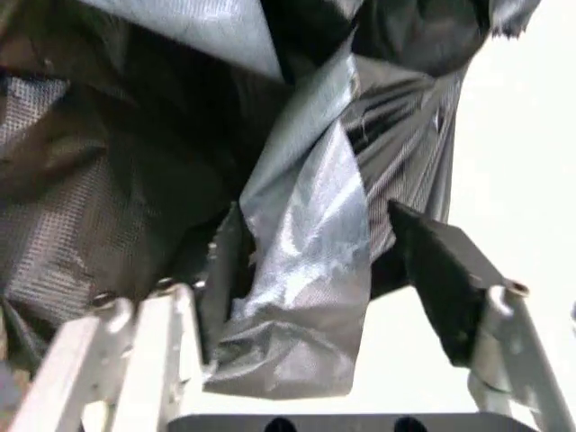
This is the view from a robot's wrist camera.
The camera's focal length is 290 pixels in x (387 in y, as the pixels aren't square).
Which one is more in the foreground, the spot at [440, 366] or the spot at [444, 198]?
The spot at [444, 198]

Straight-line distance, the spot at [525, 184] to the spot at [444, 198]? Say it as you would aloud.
Seventy-two millimetres

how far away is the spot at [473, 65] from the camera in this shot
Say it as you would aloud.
Two hundred thirty-nine millimetres

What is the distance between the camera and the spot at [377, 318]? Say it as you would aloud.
Two hundred seventy-eight millimetres

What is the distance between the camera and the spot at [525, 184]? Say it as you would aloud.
Two hundred thirty-nine millimetres

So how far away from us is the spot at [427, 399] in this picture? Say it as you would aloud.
Two hundred seventy-four millimetres

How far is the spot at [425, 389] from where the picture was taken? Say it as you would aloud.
Two hundred seventy-three millimetres

